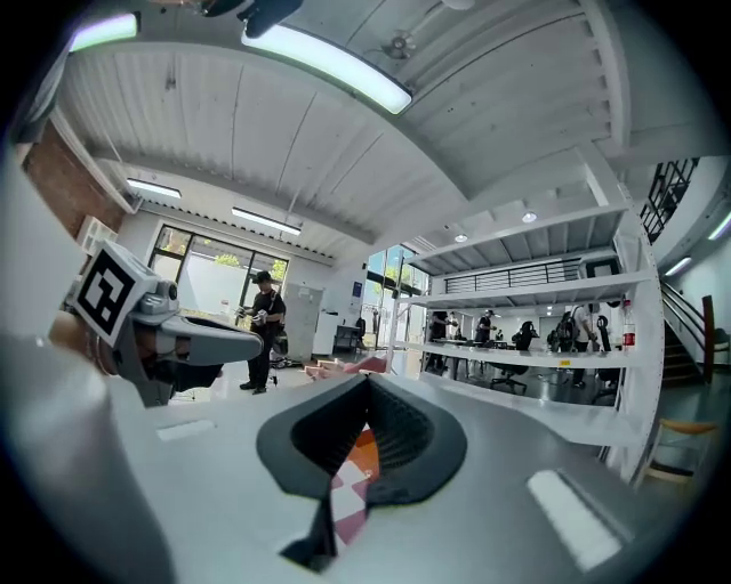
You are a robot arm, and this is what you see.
Not the pixel distance, the real one: how far is the surface at column 347, row 209 from the surface at column 339, row 251?
a) 1.9 ft
b) 3.3 ft
c) 5.6 ft
d) 9.8 ft
-> c
Estimate how far from the lens the surface at column 323, row 313 is.
a) 12.9 ft
b) 6.7 ft
-> a
At what distance from the camera does the surface at column 459, row 197 appear?
a) 2.7 ft
b) 11.1 ft
c) 22.5 ft
d) 5.5 ft
-> d
From this vantage point, how far off is the surface at column 294, row 346?
a) 2.8 ft
b) 11.5 ft
c) 5.7 ft
d) 1.4 ft
-> b
